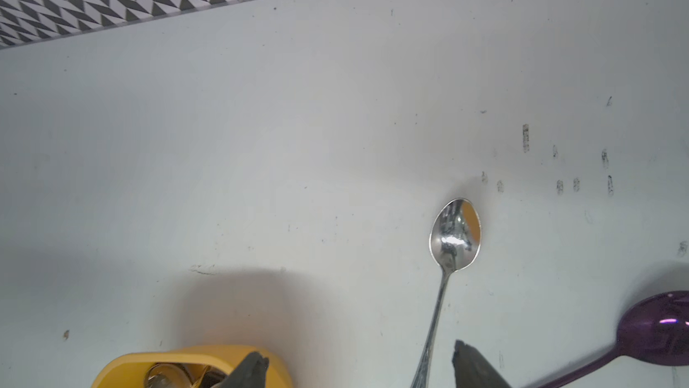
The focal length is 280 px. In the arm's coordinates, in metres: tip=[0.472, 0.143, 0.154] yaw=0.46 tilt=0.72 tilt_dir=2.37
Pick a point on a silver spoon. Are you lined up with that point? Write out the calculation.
Silver spoon: at (455, 239)
Where the gripper would land if lowered straight down: (390, 302)
Offset right in the picture: about 0.051 m
Offset up in the picture: about 0.047 m
Picture right, in the arm's axes = (cos(yaw), sin(yaw)) = (cos(0.46), sin(0.46)) = (0.896, 0.444)
Picture up, in the arm's axes = (-sin(yaw), cos(yaw)) = (-0.444, 0.896)
Move = offset right * picture right + offset up * picture up = 0.051 * (0.896, 0.444) + 0.047 * (-0.444, 0.896) = (0.025, 0.065) m
Target = tip + move = (0.472, 0.143) + (0.025, 0.065) = (0.497, 0.208) m
Distance to move = sqrt(0.025^2 + 0.065^2) = 0.070 m
Lined up (within 0.02 m)? 0.070 >= 0.02, so no
